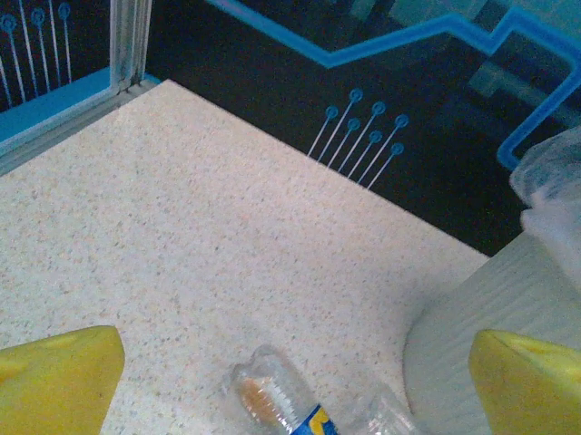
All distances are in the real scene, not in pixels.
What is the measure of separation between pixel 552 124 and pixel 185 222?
0.46m

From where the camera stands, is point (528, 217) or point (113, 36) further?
point (113, 36)

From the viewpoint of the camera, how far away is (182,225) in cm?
39.6

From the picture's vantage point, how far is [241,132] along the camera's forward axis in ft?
1.79

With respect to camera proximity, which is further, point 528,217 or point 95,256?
point 95,256

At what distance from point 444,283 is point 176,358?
1.222ft

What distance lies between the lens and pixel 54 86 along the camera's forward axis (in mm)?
463

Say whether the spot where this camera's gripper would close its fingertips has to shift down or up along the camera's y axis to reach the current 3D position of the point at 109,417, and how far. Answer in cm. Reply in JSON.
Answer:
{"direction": "down", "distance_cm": 11.5}

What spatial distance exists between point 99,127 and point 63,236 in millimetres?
172

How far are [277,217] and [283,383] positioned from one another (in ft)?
0.75

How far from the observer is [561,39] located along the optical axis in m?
0.38

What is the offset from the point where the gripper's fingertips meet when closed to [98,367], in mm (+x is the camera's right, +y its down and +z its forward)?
(-47, 2, -10)

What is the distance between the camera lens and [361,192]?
563 mm

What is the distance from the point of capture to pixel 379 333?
1.315 ft

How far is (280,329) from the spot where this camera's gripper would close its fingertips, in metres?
0.28

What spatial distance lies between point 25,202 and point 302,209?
0.31m

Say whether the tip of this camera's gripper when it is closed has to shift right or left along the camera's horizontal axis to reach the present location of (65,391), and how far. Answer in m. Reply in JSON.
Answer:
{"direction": "left", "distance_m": 0.048}

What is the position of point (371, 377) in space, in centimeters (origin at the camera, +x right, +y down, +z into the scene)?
(8.4, 16.6, 36.2)

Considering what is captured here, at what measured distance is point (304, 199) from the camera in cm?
50.0

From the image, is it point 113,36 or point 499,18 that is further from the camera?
point 113,36

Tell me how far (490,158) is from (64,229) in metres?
0.53

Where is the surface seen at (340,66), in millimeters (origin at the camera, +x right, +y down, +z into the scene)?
(68, -203, 474)

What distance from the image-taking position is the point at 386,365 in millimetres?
377

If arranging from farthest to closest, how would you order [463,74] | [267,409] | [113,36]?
[113,36] → [463,74] → [267,409]

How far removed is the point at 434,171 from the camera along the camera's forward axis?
1.720 ft

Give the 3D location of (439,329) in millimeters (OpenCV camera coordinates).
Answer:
(147, 111, 346)

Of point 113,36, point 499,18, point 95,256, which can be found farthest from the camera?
point 113,36
